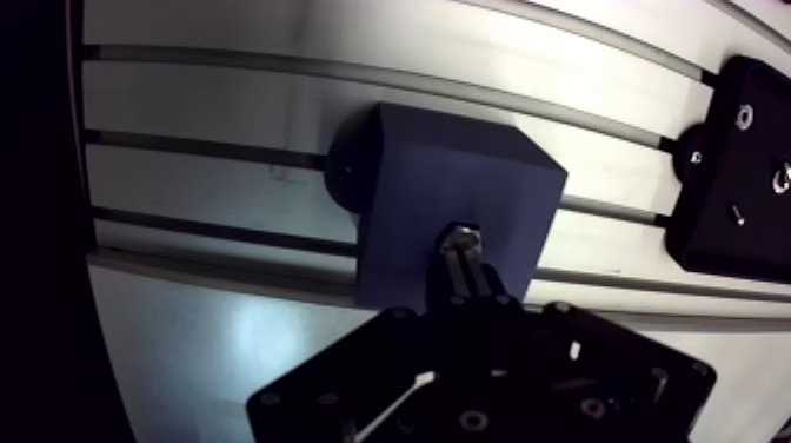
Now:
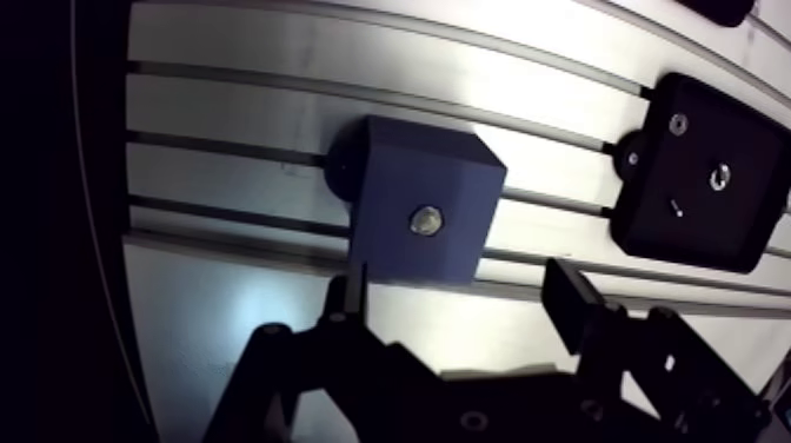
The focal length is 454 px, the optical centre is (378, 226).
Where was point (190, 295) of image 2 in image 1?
[168, 324]
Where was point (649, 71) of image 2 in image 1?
[712, 52]
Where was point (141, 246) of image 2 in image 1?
[111, 269]
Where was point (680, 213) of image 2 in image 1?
[742, 221]
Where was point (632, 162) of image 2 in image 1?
[695, 161]
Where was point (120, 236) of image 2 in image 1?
[85, 256]
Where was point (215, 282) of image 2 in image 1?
[198, 310]
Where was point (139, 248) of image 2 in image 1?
[108, 270]
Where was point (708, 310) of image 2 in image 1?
[759, 326]
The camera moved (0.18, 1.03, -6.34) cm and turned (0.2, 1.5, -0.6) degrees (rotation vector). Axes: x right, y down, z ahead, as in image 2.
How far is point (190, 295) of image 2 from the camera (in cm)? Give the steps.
Match in image 1: (168, 324)
Lens distortion: too large to triangulate
Estimated depth ≈ 32.9 cm
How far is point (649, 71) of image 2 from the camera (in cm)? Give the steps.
Match in image 1: (712, 52)
Lens distortion: too large to triangulate
Estimated depth ≈ 27.5 cm
